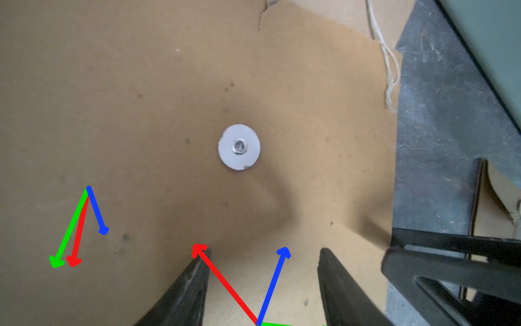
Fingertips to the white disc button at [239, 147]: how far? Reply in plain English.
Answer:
From the end effector fingertips to the white disc button at [239, 147] it is 5.8 cm.
